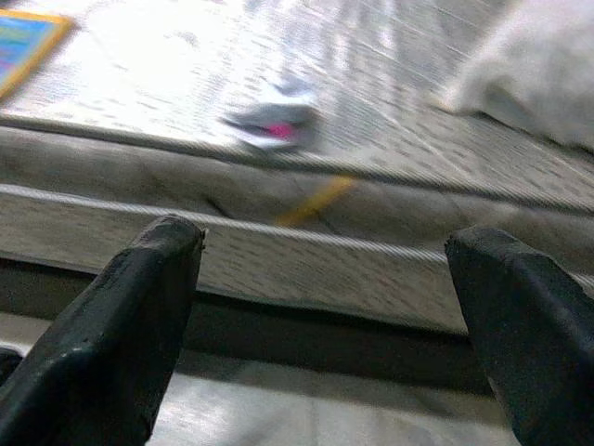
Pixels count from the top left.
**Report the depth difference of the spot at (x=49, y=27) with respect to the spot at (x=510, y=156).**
11.9 cm.

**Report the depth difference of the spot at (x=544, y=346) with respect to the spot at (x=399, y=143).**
-30.7 cm.

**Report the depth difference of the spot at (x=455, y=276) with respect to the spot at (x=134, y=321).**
3.9 cm.

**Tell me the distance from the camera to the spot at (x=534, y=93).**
35.4 cm.

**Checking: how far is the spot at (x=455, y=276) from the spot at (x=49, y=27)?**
59.2 cm.

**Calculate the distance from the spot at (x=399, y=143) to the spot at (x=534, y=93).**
13.2 cm.

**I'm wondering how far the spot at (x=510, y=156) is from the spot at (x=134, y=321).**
39.6 cm.

